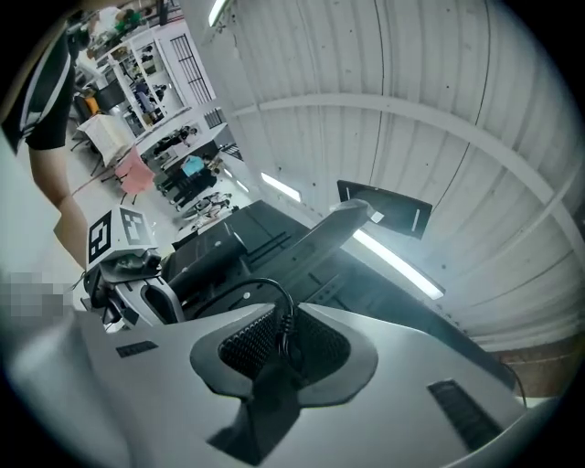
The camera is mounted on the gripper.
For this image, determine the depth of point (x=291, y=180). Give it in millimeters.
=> ~2841 mm
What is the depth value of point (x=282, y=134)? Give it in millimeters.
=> ~2039 mm
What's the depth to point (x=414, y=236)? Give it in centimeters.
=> ~28.3 cm
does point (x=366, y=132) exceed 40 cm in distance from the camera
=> yep
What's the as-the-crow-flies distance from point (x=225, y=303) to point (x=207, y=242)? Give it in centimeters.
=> ~26.9 cm
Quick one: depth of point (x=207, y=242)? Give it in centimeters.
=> ~42.0 cm
